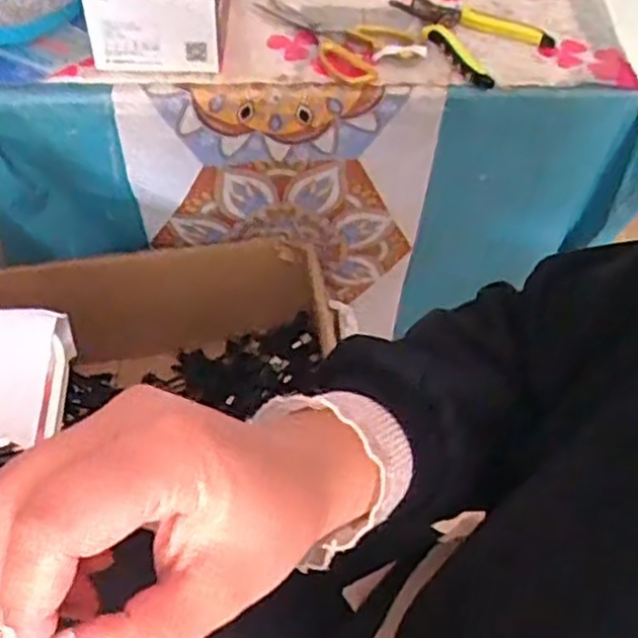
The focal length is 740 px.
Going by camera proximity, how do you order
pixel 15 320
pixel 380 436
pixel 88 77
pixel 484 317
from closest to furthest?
pixel 380 436 → pixel 484 317 → pixel 15 320 → pixel 88 77

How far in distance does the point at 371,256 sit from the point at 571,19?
1.063 feet

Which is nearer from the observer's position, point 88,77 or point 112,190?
point 88,77

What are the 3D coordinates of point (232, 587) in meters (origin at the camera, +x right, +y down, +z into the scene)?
(-0.026, 0.082, 0.221)

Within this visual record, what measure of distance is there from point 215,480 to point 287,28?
0.664m

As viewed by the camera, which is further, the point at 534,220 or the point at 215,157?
the point at 534,220

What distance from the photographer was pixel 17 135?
2.394ft

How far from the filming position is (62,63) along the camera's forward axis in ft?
2.368

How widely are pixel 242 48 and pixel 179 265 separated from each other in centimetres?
25.9

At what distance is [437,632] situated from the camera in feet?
1.043

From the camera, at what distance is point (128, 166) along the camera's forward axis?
778 millimetres

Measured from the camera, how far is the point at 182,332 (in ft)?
3.201

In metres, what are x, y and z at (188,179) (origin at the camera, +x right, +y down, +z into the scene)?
(-0.138, -0.146, 0.789)

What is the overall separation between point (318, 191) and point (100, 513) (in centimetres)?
66.2

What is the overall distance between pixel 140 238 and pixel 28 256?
0.430 ft

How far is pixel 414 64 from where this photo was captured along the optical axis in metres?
0.753

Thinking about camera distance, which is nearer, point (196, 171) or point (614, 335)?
point (614, 335)

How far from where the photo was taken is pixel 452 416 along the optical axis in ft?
1.033

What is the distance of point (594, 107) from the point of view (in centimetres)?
76.5

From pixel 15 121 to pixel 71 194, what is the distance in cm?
10.6

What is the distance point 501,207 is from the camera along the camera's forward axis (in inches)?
34.09

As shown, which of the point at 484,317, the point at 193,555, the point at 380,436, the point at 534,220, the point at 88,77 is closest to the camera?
the point at 193,555

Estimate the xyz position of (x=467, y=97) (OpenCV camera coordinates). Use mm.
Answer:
(142, -212, 737)
